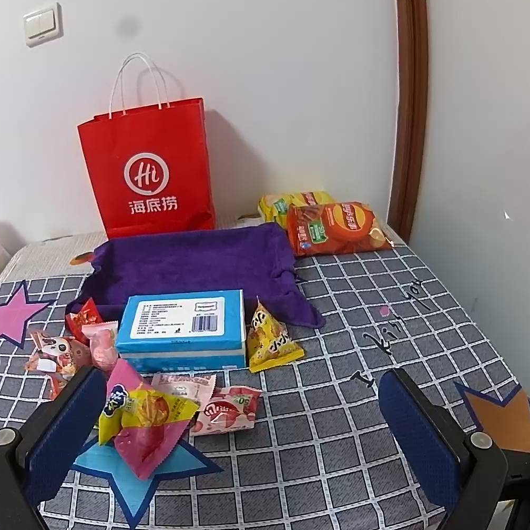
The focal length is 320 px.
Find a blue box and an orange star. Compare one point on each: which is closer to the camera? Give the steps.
Blue box: pixel (167, 332), depth ~ 37.0 cm
Orange star: pixel (491, 415), depth ~ 27.8 cm
Comparison: 27.8 < 37.0
Answer: orange star
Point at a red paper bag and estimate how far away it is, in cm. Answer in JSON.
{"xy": [146, 161], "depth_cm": 53.7}
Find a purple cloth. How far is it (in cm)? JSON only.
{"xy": [249, 258], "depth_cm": 57.5}
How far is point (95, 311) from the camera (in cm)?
39.9
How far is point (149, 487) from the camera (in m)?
0.262
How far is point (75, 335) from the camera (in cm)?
42.2
